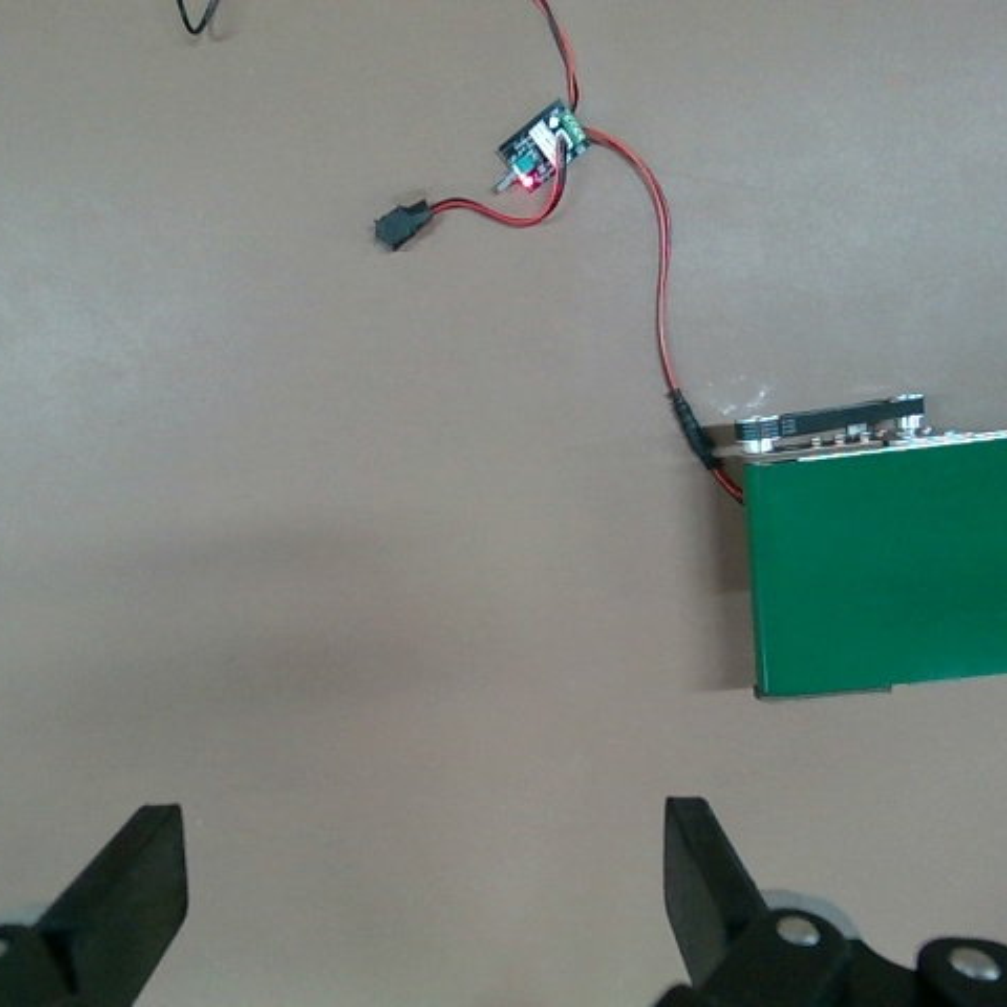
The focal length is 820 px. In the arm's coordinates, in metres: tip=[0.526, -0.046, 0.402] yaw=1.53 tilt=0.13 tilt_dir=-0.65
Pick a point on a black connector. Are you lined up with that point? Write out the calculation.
Black connector: at (401, 221)
Going straight down, the gripper lands at: (509, 488)
Gap right in the image ≈ -0.066 m
Gap up in the image ≈ 0.178 m
Image right, in the arm's axes = (cos(yaw), sin(yaw)) = (cos(1.53), sin(1.53)) = (0.041, 0.999)
Image up, in the arm's axes = (-sin(yaw), cos(yaw)) = (-0.999, 0.041)
Move = gap right · image right + gap up · image up = -0.066 · (0.041, 0.999) + 0.178 · (-0.999, 0.041) = (-0.181, -0.059) m
New position = tip + move = (0.526, -0.046) + (-0.181, -0.059) = (0.345, -0.105) m
Distance to move = √((-0.181)² + (-0.059)²) = 0.190 m
Lined up (within 0.02 m)? 0.190 ≥ 0.02, so no
